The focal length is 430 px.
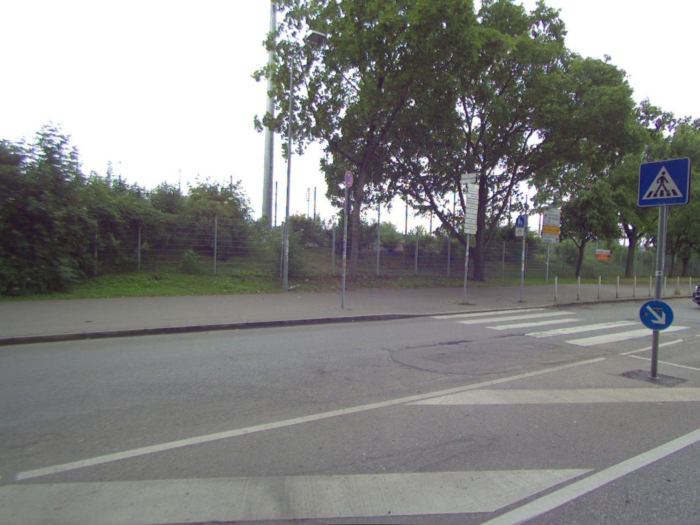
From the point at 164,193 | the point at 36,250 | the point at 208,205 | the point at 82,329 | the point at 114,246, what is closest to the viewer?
the point at 82,329

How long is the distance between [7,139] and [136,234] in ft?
13.9

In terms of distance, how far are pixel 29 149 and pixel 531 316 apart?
49.5ft

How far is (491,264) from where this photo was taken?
89.3 ft

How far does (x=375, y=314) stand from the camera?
450 inches

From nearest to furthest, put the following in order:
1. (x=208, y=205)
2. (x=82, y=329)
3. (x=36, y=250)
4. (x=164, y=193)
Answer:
(x=82, y=329) → (x=36, y=250) → (x=164, y=193) → (x=208, y=205)

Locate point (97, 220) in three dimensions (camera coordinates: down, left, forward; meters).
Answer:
(-1.30, 8.18, 14.42)

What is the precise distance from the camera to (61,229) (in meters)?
13.0

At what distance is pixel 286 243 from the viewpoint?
17.3 meters

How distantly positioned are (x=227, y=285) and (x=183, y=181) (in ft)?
24.4

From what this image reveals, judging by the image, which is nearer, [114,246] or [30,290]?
[30,290]

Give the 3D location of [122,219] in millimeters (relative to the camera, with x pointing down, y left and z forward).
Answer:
(-1396, 7674, 15006)

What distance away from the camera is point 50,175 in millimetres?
12961

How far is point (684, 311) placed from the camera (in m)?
13.6

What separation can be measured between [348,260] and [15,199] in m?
11.1

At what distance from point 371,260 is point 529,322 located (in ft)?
38.8

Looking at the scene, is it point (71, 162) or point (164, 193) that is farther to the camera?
point (164, 193)

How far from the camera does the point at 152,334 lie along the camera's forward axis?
8.21 meters

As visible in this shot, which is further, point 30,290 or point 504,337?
point 30,290

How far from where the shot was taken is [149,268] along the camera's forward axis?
15.5 meters

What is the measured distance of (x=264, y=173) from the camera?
24869 mm

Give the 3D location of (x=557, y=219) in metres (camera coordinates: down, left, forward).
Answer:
(-2.87, -14.56, 29.46)

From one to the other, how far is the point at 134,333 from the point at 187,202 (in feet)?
36.2
